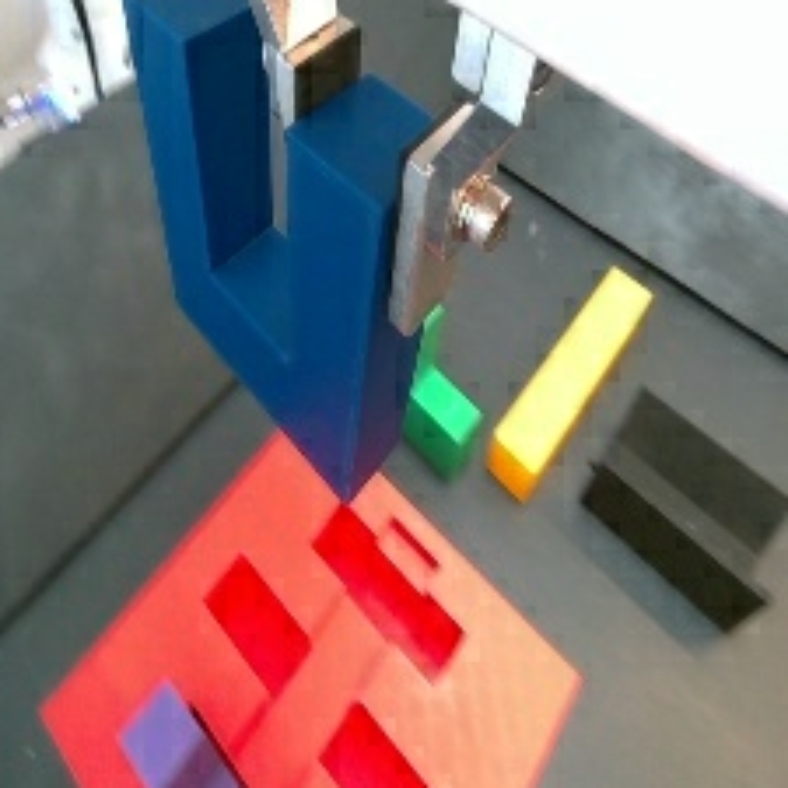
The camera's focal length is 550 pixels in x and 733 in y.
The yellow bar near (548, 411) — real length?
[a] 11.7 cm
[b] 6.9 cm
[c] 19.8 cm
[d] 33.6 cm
c
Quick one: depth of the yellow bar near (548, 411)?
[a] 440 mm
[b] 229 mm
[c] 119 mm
a
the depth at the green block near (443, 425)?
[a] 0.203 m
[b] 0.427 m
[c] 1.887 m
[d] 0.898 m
b
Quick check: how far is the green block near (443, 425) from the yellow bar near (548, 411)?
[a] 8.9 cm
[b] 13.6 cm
a
